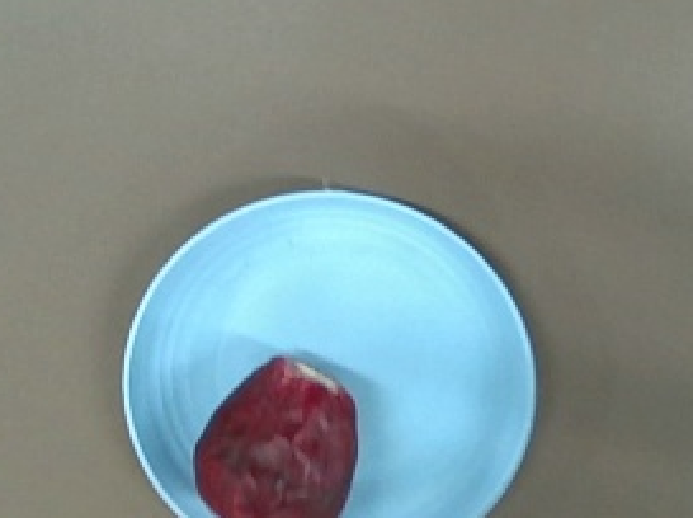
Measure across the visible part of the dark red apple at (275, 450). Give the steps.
Real span ≈ 7.0 cm
Edge pixels: (212, 419), (348, 487)
Span in the image = √((348 − 212)² + (487 − 419)²) = 152 px
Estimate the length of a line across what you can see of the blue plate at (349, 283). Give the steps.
Real span ≈ 19.8 cm
Edge pixels: (123, 384), (534, 384)
Span in the image = 534 − 123 = 411 px
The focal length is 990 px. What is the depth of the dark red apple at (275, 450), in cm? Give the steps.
Depth = focal length × real span ÷ span in the image = 990 × 7.0 ÷ 152 = 45.6 cm
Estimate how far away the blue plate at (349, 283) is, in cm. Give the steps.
Depth = focal length × real span ÷ span in the image = 990 × 19.8 ÷ 411 = 47.7 cm
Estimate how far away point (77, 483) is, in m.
0.517
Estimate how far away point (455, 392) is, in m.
0.500
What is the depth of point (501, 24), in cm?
45.9
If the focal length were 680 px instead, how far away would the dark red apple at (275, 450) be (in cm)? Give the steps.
Depth = focal length × real span ÷ span in the image = 680 × 7.0 ÷ 152 = 31.3 cm
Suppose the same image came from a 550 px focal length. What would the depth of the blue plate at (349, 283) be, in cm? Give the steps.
Depth = focal length × real span ÷ span in the image = 550 × 19.8 ÷ 411 = 26.5 cm
